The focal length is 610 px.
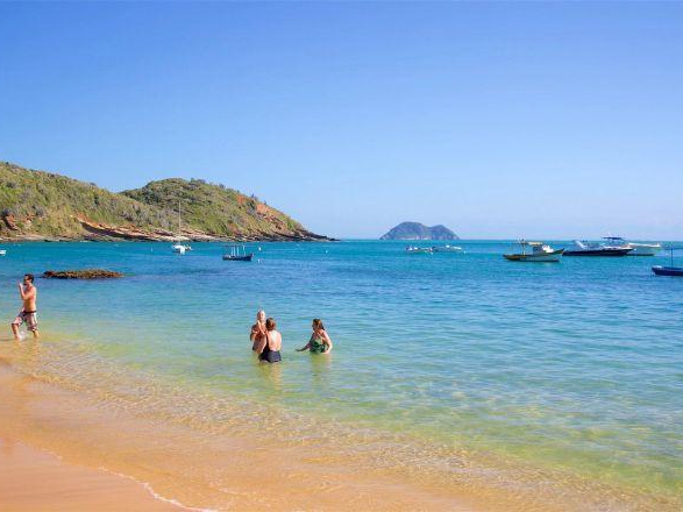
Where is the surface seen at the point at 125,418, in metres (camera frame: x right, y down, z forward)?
(-3.71, 2.78, 10.46)

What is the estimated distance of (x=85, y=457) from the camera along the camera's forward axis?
323 inches

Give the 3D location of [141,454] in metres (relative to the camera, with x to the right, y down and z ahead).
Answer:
(-2.78, 2.75, 8.47)

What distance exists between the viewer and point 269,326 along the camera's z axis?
15.5m

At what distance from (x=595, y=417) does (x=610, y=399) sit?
1419 millimetres

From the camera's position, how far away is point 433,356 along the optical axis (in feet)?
53.8

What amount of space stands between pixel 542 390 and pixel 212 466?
7.46m

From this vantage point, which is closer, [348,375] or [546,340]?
[348,375]

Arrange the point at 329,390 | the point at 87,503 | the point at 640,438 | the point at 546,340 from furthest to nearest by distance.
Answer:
1. the point at 546,340
2. the point at 329,390
3. the point at 640,438
4. the point at 87,503

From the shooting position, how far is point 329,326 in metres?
22.9

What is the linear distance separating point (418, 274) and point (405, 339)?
44.8 metres

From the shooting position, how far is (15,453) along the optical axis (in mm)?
8245

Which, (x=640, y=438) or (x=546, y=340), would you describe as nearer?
(x=640, y=438)

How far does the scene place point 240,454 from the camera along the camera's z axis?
8644mm

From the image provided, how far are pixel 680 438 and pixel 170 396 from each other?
908cm

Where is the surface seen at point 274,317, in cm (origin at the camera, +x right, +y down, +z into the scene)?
(-285, 259, 2584)

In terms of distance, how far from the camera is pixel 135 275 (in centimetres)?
5264

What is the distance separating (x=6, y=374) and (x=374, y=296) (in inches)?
970

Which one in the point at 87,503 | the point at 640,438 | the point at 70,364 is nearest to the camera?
the point at 87,503

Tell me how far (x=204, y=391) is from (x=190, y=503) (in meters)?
5.90

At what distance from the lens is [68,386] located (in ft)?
41.9

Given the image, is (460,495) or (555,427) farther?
(555,427)

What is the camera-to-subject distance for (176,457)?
329 inches
